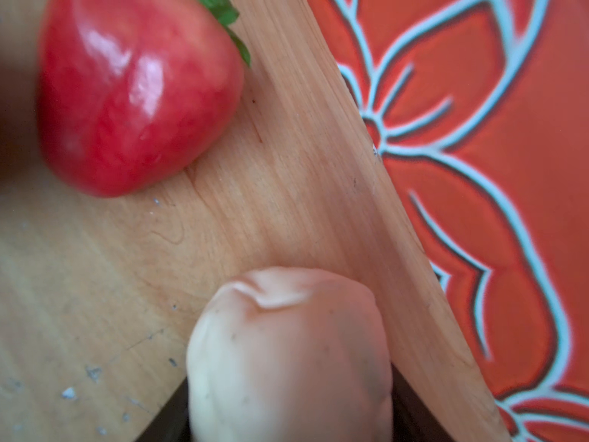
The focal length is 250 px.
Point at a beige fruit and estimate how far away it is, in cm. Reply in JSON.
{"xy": [289, 353], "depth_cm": 6.1}
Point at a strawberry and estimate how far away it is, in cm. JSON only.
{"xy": [136, 98], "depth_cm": 7.6}
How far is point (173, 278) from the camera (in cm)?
10.4
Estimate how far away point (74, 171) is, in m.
0.083
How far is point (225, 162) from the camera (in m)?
0.129
